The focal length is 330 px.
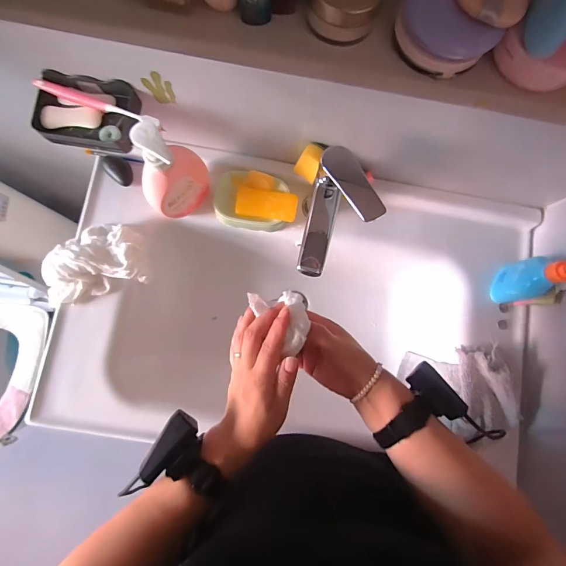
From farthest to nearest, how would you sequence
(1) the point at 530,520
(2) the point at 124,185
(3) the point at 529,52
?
1. (2) the point at 124,185
2. (1) the point at 530,520
3. (3) the point at 529,52

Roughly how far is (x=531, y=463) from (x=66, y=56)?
4.231 ft

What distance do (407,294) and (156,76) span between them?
1.852ft

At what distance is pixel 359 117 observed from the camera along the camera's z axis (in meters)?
0.51

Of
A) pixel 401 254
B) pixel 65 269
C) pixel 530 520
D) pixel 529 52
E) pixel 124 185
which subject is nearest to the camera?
pixel 529 52

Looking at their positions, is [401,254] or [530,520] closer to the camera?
[530,520]

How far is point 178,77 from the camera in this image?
2.647ft

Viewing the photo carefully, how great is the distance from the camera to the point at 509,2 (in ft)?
0.74

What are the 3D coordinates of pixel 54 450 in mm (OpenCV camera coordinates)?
(-1014, 744, 1480)

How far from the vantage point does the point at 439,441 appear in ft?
1.20

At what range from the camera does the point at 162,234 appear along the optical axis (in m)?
0.63

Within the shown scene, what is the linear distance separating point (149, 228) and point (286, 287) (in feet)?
0.99

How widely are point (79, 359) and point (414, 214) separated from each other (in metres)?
0.65

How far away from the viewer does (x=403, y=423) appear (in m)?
0.37

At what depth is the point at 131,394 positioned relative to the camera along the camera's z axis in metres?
0.57

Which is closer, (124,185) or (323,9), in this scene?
(323,9)

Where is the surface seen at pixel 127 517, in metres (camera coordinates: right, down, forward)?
(-0.151, 0.227, 0.323)

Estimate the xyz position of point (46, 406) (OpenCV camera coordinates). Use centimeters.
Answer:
(-38.0, 19.8, 53.6)

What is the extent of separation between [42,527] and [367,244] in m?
1.92

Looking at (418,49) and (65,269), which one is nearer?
(418,49)

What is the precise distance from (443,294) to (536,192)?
24.8cm

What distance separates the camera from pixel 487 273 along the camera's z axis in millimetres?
617

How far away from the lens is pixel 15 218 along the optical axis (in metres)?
0.77
